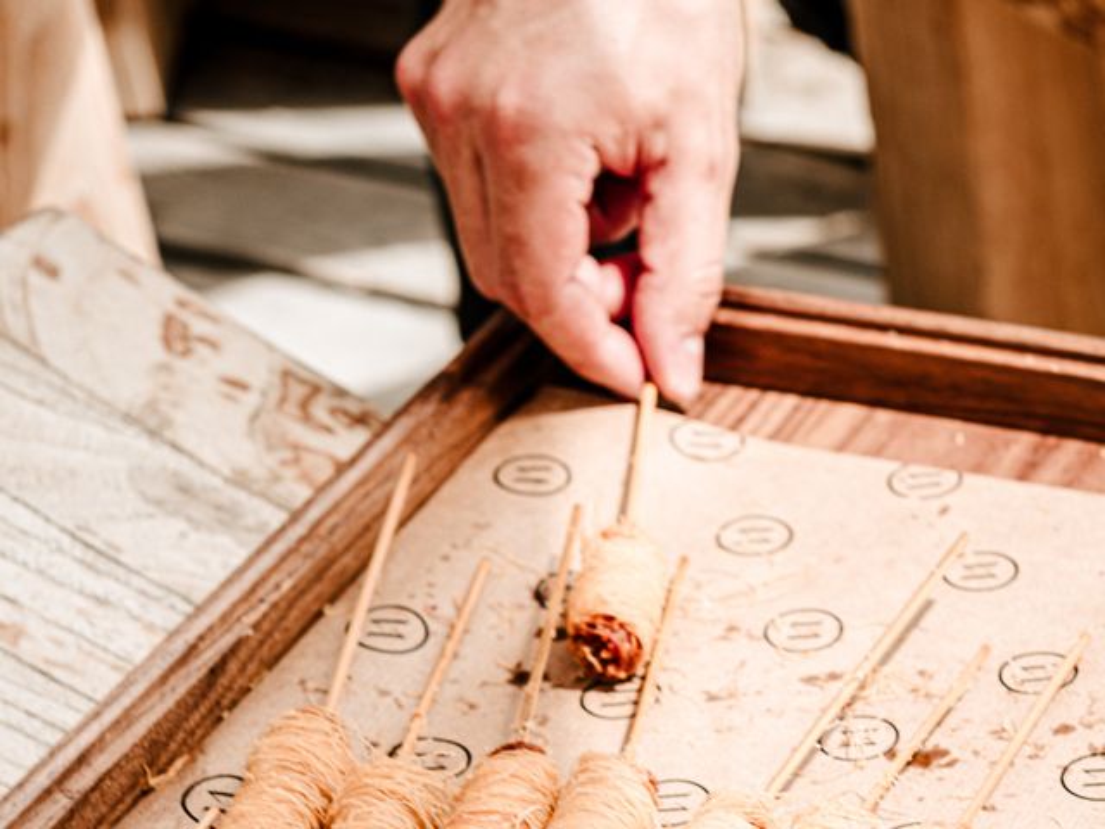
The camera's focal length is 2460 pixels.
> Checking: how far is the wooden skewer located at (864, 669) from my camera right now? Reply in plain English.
I'd estimate 591 millimeters.
